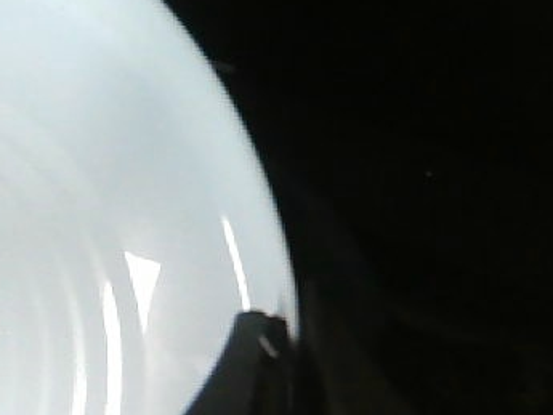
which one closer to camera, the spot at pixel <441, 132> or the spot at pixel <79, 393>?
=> the spot at pixel <79, 393>
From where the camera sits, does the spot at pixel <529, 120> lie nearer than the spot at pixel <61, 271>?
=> no
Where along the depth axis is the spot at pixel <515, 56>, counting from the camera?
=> 7 inches
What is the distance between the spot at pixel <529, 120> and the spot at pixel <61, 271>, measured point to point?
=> 4 inches
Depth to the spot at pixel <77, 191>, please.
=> 6 inches
